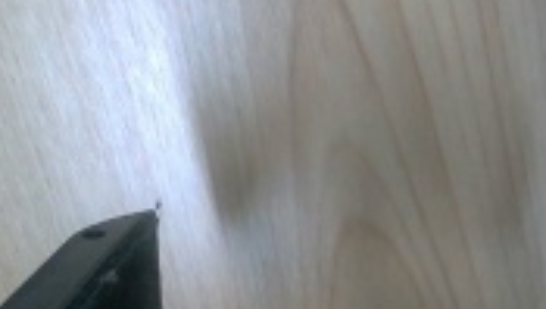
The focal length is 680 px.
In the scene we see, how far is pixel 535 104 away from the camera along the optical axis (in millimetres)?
117

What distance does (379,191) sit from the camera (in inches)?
4.87

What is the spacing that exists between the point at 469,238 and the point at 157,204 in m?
0.059

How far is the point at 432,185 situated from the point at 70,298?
71mm

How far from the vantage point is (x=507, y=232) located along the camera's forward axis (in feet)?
0.403

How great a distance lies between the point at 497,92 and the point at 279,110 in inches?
1.50

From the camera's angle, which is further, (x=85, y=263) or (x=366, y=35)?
(x=366, y=35)

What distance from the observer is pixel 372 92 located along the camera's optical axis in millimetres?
119

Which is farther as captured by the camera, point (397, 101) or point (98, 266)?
point (397, 101)

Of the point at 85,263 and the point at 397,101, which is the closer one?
the point at 85,263

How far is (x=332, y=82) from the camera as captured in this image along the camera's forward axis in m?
0.120

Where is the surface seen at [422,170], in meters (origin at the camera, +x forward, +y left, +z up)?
(0.122, -0.027, -0.003)

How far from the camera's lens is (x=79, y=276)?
7.8cm

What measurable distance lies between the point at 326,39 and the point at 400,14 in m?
0.013

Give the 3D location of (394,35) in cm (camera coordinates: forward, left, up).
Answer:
(11.7, -2.1, 2.0)

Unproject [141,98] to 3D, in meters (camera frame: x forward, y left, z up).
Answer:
(0.124, 0.023, 0.010)

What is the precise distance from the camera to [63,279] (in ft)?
0.253

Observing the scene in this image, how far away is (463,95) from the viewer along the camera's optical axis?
118 mm

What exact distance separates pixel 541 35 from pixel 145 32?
6.7 centimetres

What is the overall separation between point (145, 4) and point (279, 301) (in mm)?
60

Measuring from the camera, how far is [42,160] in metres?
0.129
